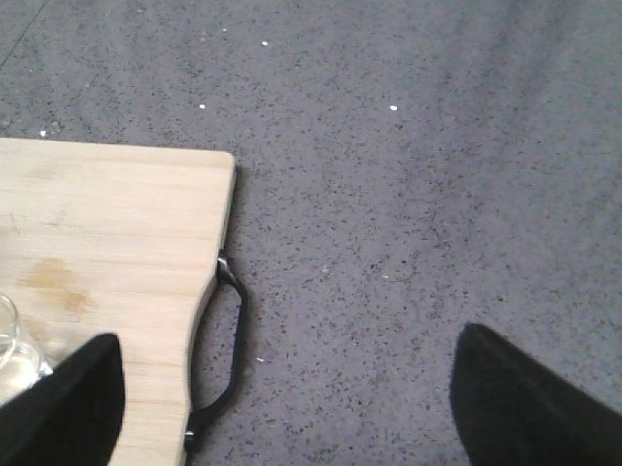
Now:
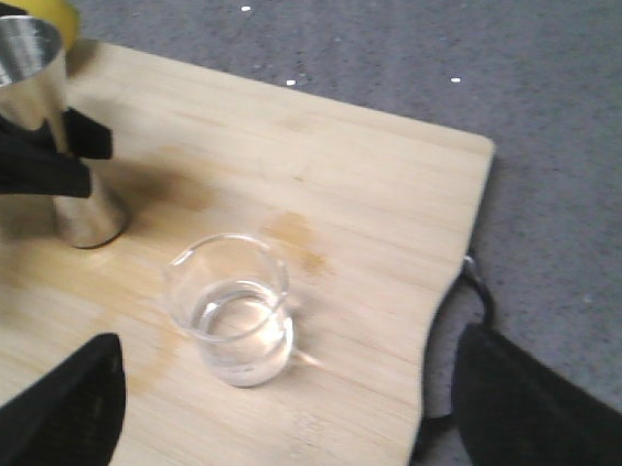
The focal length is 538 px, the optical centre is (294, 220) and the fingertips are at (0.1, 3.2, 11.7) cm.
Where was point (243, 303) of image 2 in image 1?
out of view
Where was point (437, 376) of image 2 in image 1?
[208, 370]
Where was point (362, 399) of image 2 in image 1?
[134, 413]
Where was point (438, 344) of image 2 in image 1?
[207, 342]
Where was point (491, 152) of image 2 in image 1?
[233, 164]
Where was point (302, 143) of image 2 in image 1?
[55, 189]
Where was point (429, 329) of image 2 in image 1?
[192, 331]
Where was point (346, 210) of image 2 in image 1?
[105, 244]
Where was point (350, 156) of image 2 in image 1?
[104, 193]
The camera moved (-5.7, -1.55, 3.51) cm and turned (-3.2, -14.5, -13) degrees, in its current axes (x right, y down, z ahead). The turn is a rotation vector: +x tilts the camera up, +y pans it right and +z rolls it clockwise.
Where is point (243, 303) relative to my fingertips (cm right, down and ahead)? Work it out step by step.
Match in image 1: out of view, so can't triangulate
Depth ≈ 27.4 cm
Right of the camera = (x − centre x) × depth ÷ focal length = (243 − 294) × 27.4 ÷ 538 = -2.6 cm
Down from the camera = (y − centre y) × depth ÷ focal length = (303 − 220) × 27.4 ÷ 538 = 4.2 cm
From the fingertips = (right, down, depth) − fingertips = (-2.6, 4.2, 27.4) − (0.1, 3.2, 11.7) = (-2.7, 1.0, 15.7) cm
Between the fingers? no
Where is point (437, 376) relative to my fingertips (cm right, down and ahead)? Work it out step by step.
Match in image 1: (208, 370)
Lens distortion: small
Without the rotation = (208, 370) rotated by (3.2, 14.5, 13) degrees = (317, 329)
Parallax in x = 317 − 437 = -120 px
Pixels from centre = 317 − 294 = 23 px
Depth = (focal length × move right − pixels from centre × move ahead) ÷ parallax = (538 × (-5.7) − 23 × 3.51) ÷ (-120) = (-3066.6 − 80.73) ÷ (-120) = -3147.33 ÷ (-120) = 26.2 cm
Right of the camera = (x − centre x) × depth ÷ focal length = (437 − 294) × 26.2 ÷ 538 = 7.0 cm
Down from the camera = (y − centre y) × depth ÷ focal length = (376 − 220) × 26.2 ÷ 538 = 7.6 cm
From the fingertips = (right, down, depth) − fingertips = (7.0, 7.6, 26.2) − (0.1, 3.2, 11.7) = (6.9, 4.4, 14.5) cm
Between the fingers? no
